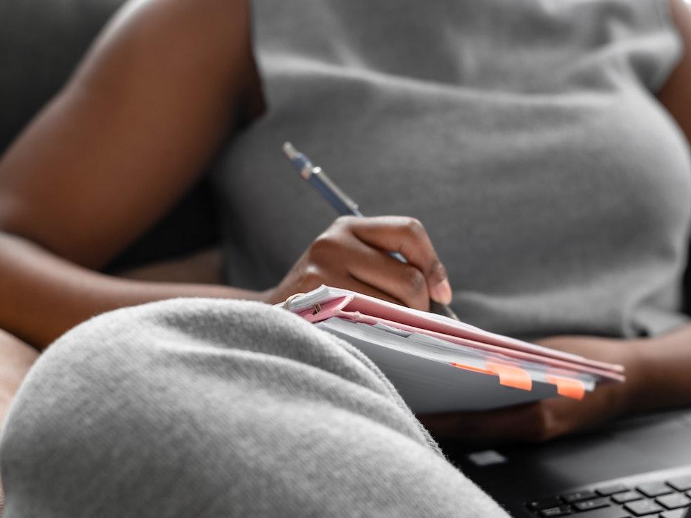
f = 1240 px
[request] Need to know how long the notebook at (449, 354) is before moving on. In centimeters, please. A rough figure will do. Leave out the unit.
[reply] 18
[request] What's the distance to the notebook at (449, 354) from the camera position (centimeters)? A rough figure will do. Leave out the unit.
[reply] 65
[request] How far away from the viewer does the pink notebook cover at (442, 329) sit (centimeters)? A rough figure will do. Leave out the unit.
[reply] 64
